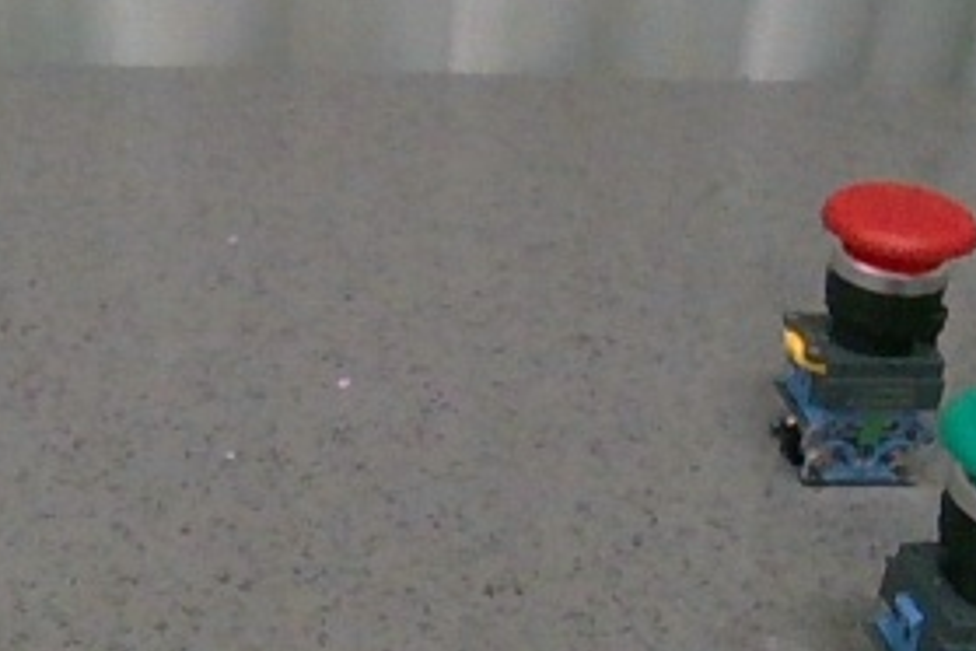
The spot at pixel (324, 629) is 0.00 m above the tabletop.
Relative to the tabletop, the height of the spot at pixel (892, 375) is 0.03 m.
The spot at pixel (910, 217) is 0.08 m above the tabletop.
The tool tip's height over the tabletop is 0.15 m.
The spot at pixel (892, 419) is 0.02 m above the tabletop.
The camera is 0.22 m above the tabletop.
